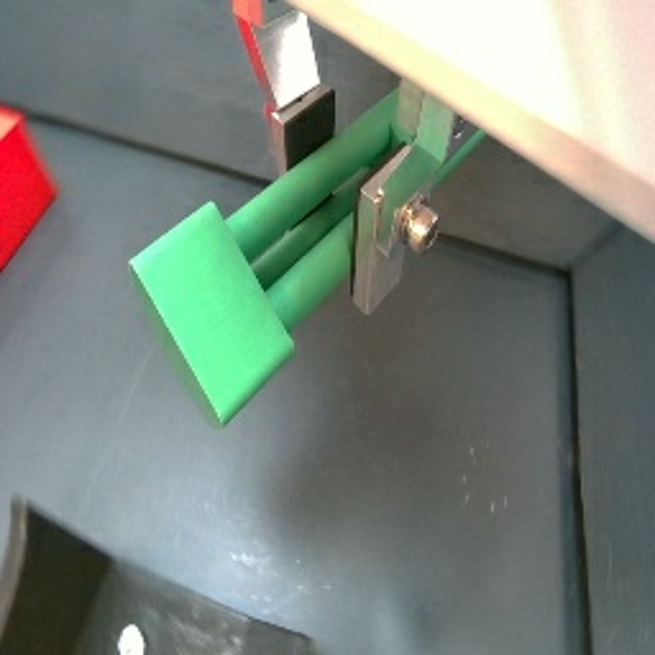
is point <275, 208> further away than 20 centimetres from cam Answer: no
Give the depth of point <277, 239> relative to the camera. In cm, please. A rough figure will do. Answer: roughly 13 centimetres
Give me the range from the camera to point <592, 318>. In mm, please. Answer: roughly 238 millimetres
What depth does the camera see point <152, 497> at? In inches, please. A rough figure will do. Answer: roughly 8 inches
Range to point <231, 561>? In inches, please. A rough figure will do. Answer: roughly 8 inches
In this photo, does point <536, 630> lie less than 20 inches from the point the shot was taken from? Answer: yes
